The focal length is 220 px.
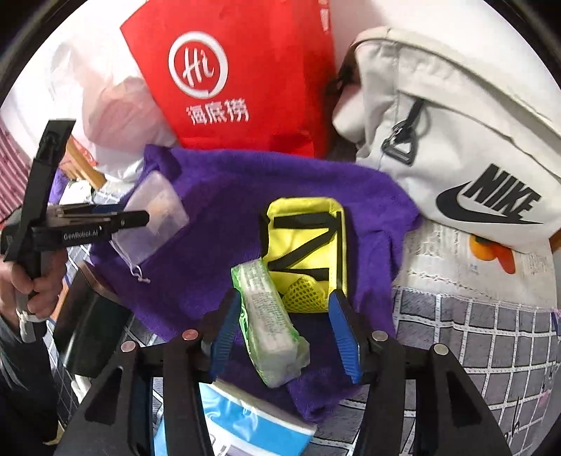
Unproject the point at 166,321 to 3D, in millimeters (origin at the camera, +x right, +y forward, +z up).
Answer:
(-105, 160, -73)

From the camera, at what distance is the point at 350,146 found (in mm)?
251

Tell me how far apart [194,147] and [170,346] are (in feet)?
0.97

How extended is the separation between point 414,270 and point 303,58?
214mm

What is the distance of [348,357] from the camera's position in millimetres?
73

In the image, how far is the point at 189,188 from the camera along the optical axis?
27.4cm

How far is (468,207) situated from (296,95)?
191 millimetres

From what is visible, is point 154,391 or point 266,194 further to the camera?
point 266,194

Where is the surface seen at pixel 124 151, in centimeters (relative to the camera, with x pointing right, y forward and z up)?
(-25.8, 25.5, 14.0)

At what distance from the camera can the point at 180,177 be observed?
0.29 m

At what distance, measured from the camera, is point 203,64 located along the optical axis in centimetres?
15.4

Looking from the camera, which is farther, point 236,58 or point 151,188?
point 151,188

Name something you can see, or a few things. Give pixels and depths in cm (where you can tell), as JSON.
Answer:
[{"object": "towel", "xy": [217, 225], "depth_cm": 23.1}, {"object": "blue tissue box", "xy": [242, 424]}, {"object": "green tissue pack", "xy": [270, 323], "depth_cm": 10.2}, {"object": "yellow pouch", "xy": [309, 239], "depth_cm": 18.5}, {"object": "white Nike bag", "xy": [456, 140], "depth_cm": 11.9}, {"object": "black box", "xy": [91, 326]}]

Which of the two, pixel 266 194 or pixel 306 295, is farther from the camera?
pixel 266 194

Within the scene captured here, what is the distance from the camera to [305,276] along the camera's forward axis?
156mm

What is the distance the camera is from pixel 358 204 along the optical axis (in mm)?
193

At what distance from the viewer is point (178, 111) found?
8.92 inches

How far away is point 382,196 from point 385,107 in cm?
8.4
